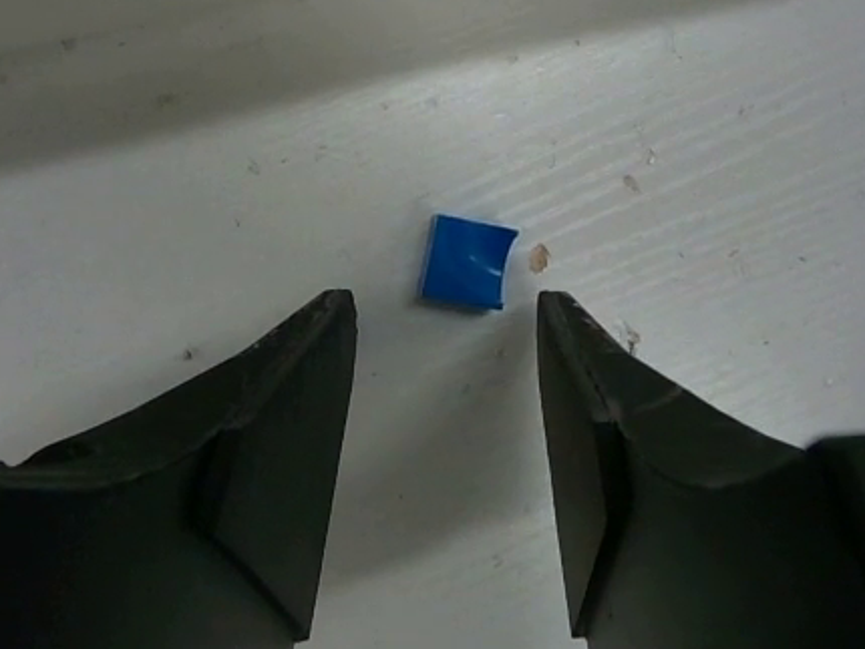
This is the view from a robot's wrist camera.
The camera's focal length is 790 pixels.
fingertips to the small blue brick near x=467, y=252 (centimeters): 1
